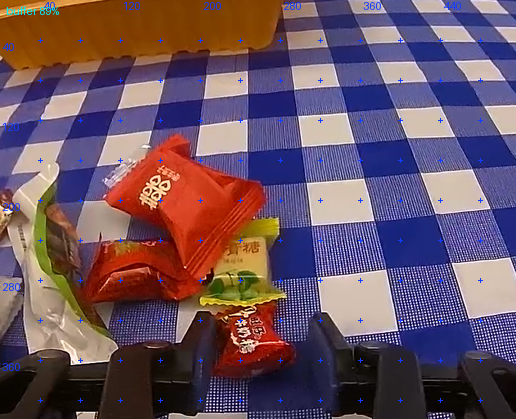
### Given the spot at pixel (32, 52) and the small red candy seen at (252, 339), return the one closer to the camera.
the small red candy seen at (252, 339)

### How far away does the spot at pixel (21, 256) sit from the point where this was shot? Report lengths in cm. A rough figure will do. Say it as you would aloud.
twenty centimetres

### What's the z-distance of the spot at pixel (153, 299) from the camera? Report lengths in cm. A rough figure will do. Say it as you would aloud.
nineteen centimetres

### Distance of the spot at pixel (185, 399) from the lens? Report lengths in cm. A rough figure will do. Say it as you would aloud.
nine centimetres

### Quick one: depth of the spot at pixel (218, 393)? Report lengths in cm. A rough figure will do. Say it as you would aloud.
sixteen centimetres

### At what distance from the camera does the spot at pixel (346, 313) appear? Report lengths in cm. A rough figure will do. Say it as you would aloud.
eighteen centimetres

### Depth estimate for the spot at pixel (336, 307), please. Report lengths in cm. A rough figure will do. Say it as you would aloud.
eighteen centimetres

